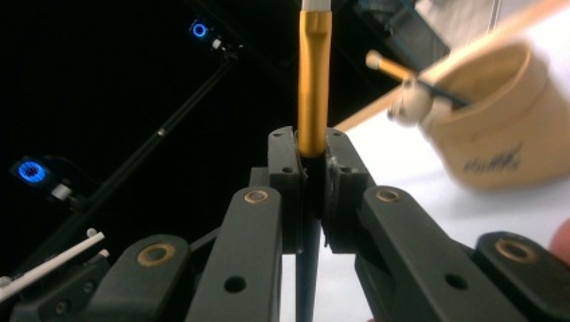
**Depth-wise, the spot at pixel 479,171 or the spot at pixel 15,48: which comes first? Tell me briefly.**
The spot at pixel 479,171, it seems.

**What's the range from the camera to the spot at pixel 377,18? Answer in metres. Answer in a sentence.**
Its depth is about 1.40 m.

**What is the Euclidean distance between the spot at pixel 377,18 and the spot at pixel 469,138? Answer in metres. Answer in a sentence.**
They're about 1.43 m apart.

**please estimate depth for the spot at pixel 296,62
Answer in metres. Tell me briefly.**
1.49 m from the camera.

